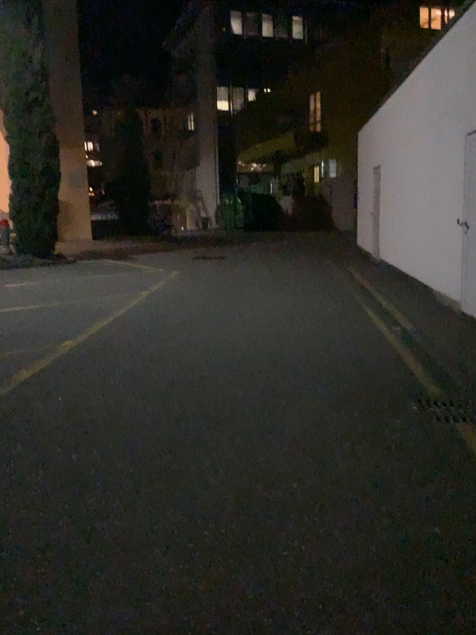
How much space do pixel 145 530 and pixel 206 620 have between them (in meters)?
0.65

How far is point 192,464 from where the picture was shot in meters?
3.22

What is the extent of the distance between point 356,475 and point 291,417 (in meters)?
0.84

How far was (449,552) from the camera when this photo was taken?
2435 mm

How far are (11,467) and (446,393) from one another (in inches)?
117

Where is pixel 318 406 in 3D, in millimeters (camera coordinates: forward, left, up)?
(4037, -554, -619)

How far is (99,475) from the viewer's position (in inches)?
121

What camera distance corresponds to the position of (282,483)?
118 inches

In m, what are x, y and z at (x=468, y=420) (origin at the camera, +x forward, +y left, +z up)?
(3.80, -1.50, -0.67)

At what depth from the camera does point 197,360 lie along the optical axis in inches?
193

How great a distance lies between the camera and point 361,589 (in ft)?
7.20

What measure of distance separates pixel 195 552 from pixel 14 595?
2.27 feet

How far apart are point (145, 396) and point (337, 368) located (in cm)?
156

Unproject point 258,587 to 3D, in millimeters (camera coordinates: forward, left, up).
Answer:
(2207, -75, -1009)

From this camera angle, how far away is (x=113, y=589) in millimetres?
2196

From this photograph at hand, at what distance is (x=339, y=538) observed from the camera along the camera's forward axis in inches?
99.4

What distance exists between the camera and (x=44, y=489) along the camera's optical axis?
2944 mm
